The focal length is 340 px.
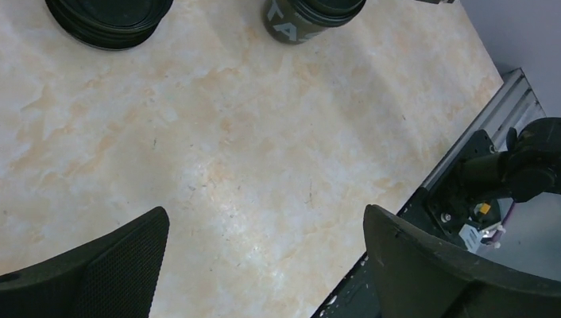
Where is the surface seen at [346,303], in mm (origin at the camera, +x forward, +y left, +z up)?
(371, -72, -157)

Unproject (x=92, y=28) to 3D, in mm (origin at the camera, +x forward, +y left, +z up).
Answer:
(251, 141, 98)

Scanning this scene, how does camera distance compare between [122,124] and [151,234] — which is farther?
[122,124]

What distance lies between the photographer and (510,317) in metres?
0.06

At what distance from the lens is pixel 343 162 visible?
1.347 ft

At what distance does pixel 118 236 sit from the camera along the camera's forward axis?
0.10 metres

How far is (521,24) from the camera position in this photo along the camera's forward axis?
0.64m

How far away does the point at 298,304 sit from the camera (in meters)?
0.34

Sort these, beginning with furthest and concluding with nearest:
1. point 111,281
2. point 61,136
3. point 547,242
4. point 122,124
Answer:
point 547,242 > point 122,124 > point 61,136 > point 111,281

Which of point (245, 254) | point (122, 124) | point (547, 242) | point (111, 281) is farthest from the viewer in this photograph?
point (547, 242)

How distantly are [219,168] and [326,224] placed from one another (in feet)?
0.45

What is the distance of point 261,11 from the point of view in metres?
0.39

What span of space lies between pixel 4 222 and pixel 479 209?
1.892 ft

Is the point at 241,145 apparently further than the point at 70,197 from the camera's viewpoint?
Yes

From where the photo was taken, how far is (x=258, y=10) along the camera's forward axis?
15.41 inches

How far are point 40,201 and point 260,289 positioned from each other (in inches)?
7.97

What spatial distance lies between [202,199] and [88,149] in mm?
104

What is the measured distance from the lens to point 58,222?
253mm

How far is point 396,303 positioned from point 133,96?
27.4 centimetres

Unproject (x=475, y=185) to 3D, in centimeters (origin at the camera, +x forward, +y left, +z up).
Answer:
(47.7, -26.6, -3.7)

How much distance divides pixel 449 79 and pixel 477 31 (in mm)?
212

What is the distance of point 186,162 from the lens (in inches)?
12.37

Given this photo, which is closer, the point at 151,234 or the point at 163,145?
the point at 151,234
